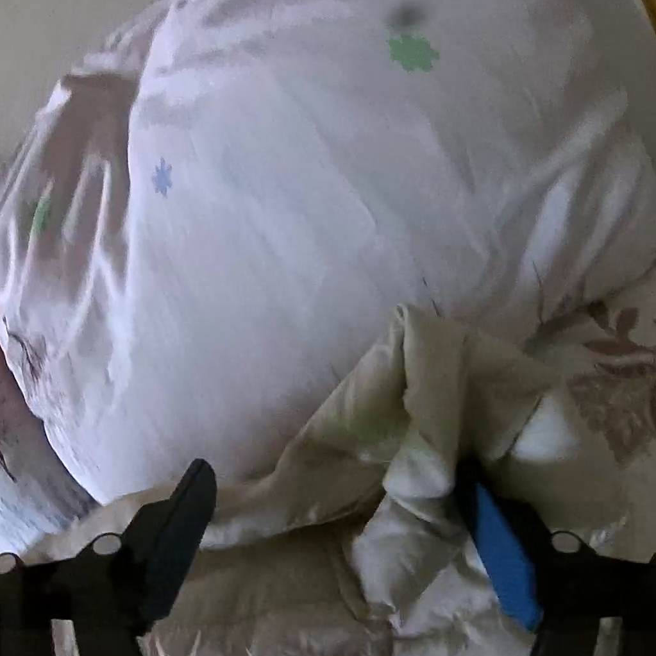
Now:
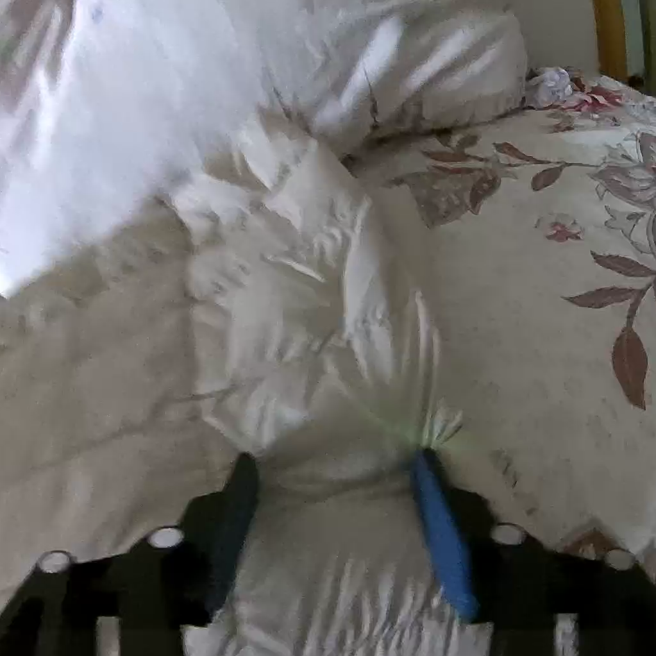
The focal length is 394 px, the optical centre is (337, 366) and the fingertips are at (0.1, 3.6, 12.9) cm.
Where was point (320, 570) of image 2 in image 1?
out of view
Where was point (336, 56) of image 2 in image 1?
[503, 248]
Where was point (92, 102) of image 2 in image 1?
[179, 310]
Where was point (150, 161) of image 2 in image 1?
[274, 397]
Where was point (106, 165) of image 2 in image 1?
[213, 397]
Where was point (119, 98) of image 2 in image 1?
[218, 308]
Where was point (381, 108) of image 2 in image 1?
[547, 303]
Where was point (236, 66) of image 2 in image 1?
[381, 273]
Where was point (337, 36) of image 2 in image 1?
[503, 221]
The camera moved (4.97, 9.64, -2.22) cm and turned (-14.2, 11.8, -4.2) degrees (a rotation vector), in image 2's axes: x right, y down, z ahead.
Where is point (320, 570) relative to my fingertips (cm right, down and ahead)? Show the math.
Same point in image 1: out of view, so can't triangulate
Estimated depth ≈ 10.4 cm
Right of the camera ≈ -0.5 cm
Down from the camera ≈ 6.0 cm
Offset = (right, down, depth) - fingertips = (-0.5, 6.0, 10.4) - (0.1, 3.6, 12.9) = (-0.6, 2.4, -2.5) cm
Between the fingers? maybe
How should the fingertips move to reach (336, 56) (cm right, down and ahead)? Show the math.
Same point in image 1: (503, 248)
Lens distortion: too large to triangulate
Estimated depth ≈ 18.5 cm
Right of the camera ≈ 0.0 cm
Down from the camera ≈ -18.9 cm
Offset = (right, down, depth) - fingertips = (0.0, -18.9, 18.5) - (0.1, 3.6, 12.9) = (-0.1, -22.5, 5.6) cm
Between the fingers? no
